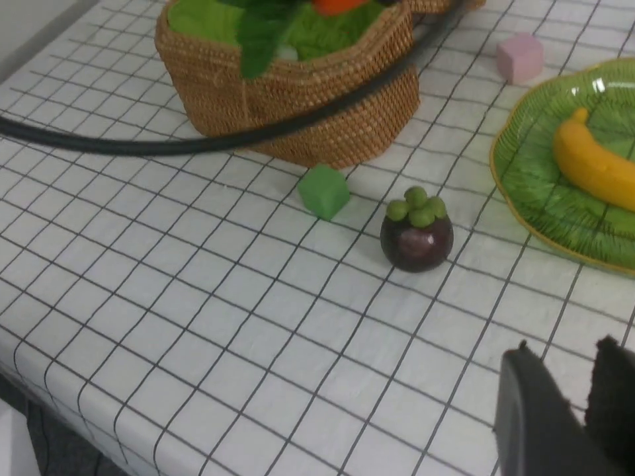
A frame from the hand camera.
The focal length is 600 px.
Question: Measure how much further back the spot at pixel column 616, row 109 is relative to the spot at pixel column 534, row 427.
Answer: 50.1 centimeters

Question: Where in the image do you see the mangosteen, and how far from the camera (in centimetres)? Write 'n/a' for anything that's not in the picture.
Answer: column 417, row 238, 49.7 centimeters

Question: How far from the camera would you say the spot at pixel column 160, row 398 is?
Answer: 51.2 centimeters

